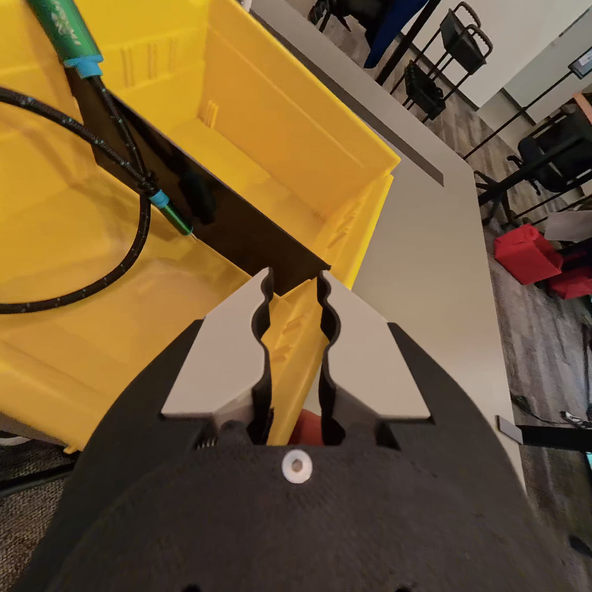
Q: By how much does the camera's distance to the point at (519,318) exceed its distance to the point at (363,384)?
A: My estimate is 75.4 in.
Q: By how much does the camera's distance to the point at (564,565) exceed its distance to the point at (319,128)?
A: My estimate is 39.6 in.
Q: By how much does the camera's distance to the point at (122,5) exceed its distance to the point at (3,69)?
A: My estimate is 1.1 in.
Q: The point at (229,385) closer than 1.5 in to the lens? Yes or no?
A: No
